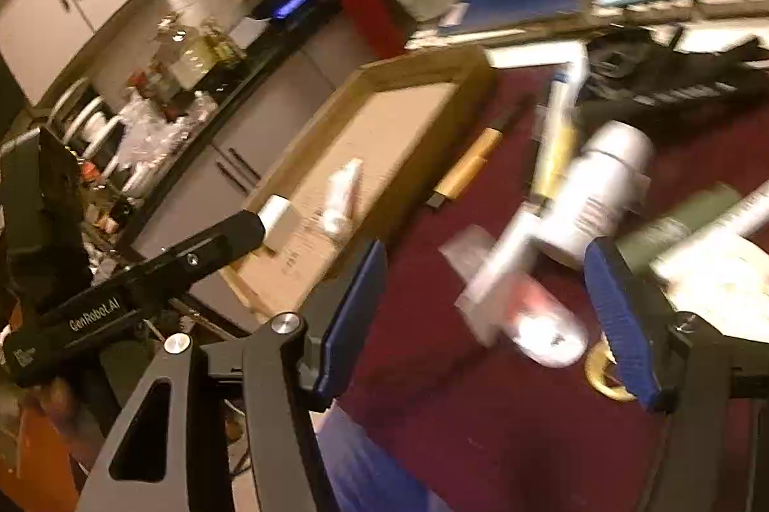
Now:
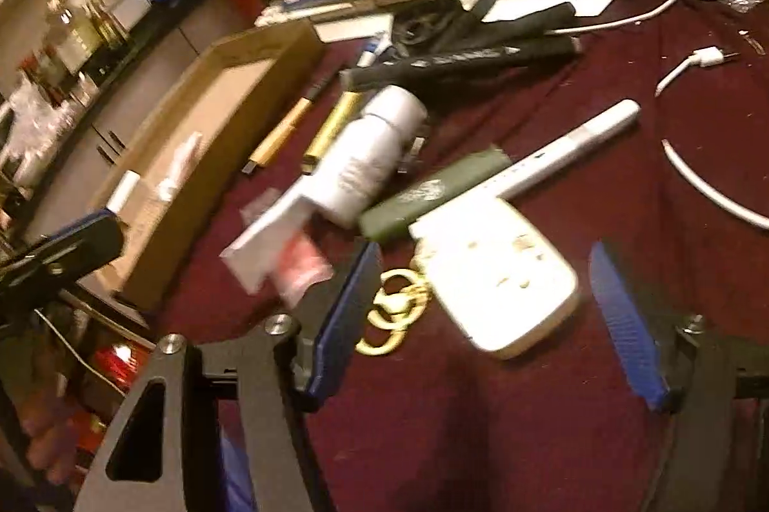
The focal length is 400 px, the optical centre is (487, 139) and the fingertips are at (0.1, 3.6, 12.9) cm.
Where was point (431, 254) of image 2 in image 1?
[686, 296]
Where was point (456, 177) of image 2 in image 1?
[691, 216]
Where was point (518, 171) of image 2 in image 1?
[749, 208]
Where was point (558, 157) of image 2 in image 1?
out of view
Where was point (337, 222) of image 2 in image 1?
[568, 263]
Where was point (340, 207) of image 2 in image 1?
[577, 248]
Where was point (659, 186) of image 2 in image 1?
out of view
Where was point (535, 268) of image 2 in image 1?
out of view
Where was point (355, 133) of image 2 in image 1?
[587, 172]
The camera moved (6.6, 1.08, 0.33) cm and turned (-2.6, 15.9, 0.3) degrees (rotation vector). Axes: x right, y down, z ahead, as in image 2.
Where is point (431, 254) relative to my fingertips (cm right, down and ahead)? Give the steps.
In image 1: (686, 296)
Lens distortion: too large to triangulate
Depth ≈ 16.5 cm
Right of the camera ≈ -2.4 cm
Down from the camera ≈ 4.9 cm
From the fingertips = (right, down, depth) − fingertips = (-2.4, 4.9, 16.5) − (0.1, 3.6, 12.9) = (-2.5, 1.3, 3.6) cm
If I closed now, would that point be between the fingertips? no
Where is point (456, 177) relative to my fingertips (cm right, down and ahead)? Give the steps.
In image 1: (691, 216)
Lens distortion: too large to triangulate
Depth ≈ 19.7 cm
Right of the camera = (x − centre x) × depth / focal length = (456 − 487) × 19.7 / 400 = -1.5 cm
Down from the camera = (y − centre y) × depth / focal length = (177 − 139) × 19.7 / 400 = 1.9 cm
From the fingertips = (right, down, depth) − fingertips = (-1.5, 1.9, 19.7) − (0.1, 3.6, 12.9) = (-1.6, -1.7, 6.8) cm
If I closed now, would that point be between the fingertips? no
